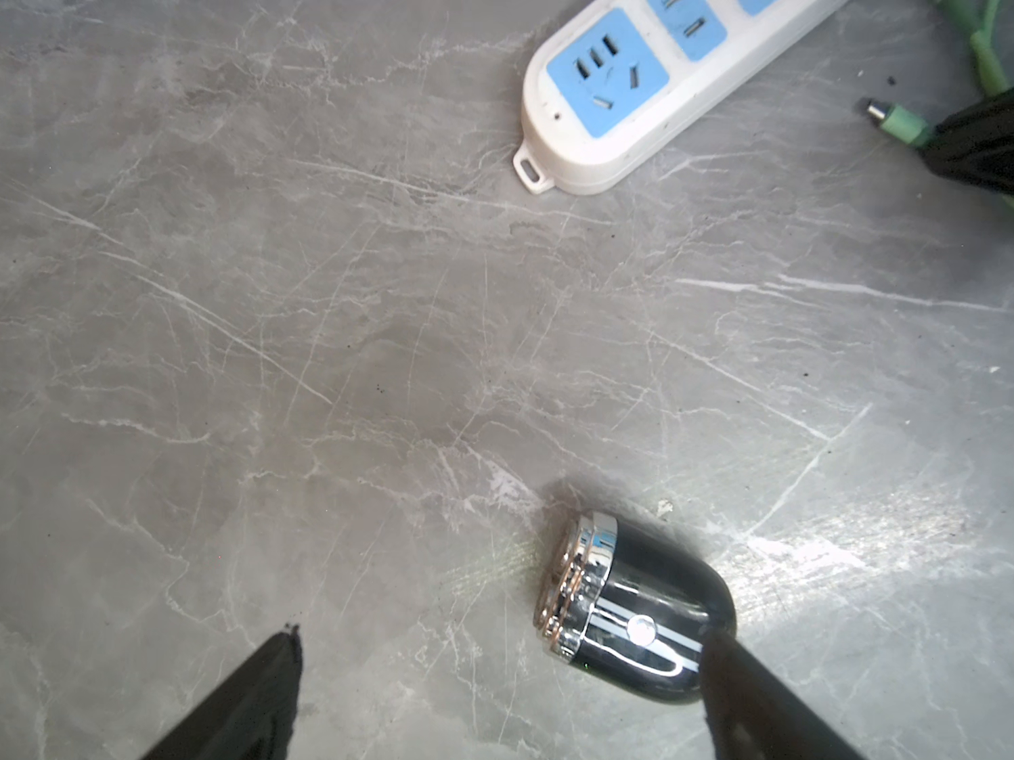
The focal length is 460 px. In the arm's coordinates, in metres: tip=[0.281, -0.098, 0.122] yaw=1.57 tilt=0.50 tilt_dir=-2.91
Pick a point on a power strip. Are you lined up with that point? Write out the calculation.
Power strip: pixel (644, 63)
Spot straight below the gripper: (532, 525)
Gap right in the picture ≈ 0.044 m
Gap up in the picture ≈ 0.166 m
Picture right, in the arm's axes = (cos(yaw), sin(yaw)) = (cos(1.57), sin(1.57)) = (0.001, 1.000)
Picture up, in the arm's axes = (-sin(yaw), cos(yaw)) = (-1.000, 0.001)
Move = gap right · picture right + gap up · picture up = 0.044 · (0.001, 1.000) + 0.166 · (-1.000, 0.001) = (-0.166, 0.044) m
Goal = tip + move = (0.281, -0.098) + (-0.166, 0.044) = (0.115, -0.054) m
Length of the move = √((-0.166)² + 0.044²) = 0.172 m
Lined up (within 0.02 m)? 0.172 ≥ 0.02, so no
